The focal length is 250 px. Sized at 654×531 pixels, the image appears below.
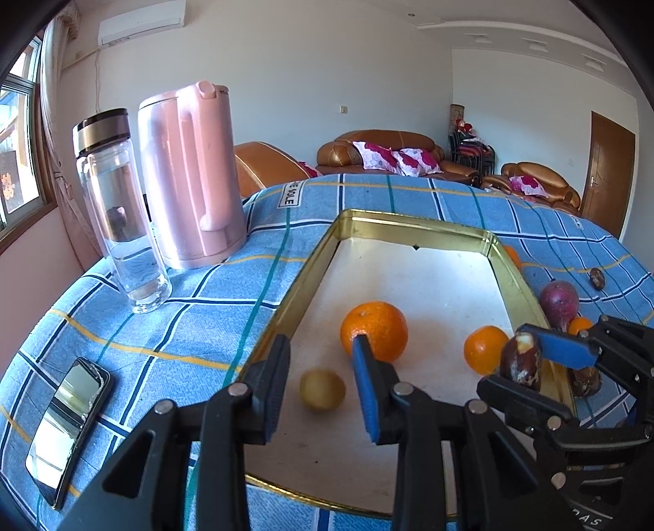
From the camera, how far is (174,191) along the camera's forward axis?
24.1 centimetres

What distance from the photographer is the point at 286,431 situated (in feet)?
0.432

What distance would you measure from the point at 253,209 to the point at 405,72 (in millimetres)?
3729

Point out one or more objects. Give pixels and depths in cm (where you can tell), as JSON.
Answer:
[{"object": "large orange", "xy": [374, 331], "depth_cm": 15.2}, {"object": "phone", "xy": [68, 429]}, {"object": "glass bottle", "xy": [119, 213]}, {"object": "pink kettle", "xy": [192, 176], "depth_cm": 23.3}, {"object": "small yellowish fruit", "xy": [323, 388], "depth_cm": 14.0}, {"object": "gold-rimmed tray", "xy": [311, 266], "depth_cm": 21.1}]

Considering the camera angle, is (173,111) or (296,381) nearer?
(296,381)

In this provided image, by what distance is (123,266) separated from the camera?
201mm

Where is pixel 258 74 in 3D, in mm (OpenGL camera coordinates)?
(-590, 1954, -1739)

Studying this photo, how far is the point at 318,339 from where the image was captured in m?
0.192

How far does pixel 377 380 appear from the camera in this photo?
8.3cm

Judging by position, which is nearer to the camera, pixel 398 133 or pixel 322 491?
pixel 322 491

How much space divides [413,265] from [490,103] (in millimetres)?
4627

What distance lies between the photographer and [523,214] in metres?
0.332

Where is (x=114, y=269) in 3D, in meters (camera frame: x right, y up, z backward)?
(-0.221, 0.011, -0.201)

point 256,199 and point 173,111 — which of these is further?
point 256,199

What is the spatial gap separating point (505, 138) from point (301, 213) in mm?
4425

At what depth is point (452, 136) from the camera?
10.276 feet

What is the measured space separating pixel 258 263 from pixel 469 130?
14.415ft

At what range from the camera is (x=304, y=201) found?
14.30 inches
